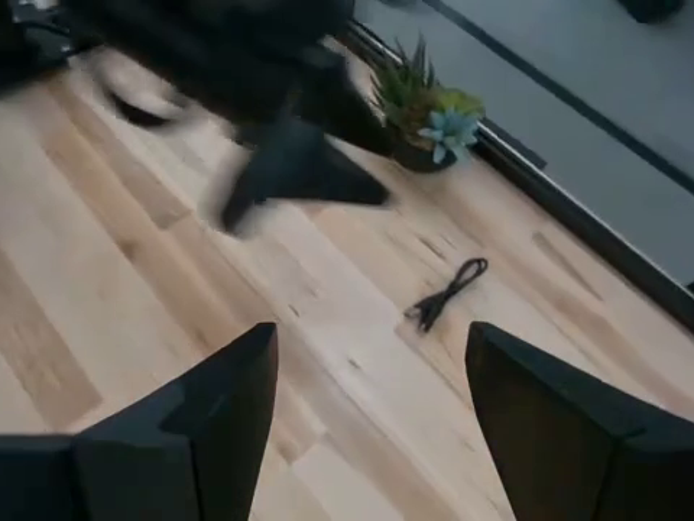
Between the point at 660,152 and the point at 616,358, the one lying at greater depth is the point at 660,152.
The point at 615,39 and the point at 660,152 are 715 mm apart.
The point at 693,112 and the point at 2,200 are 2517 mm apart.
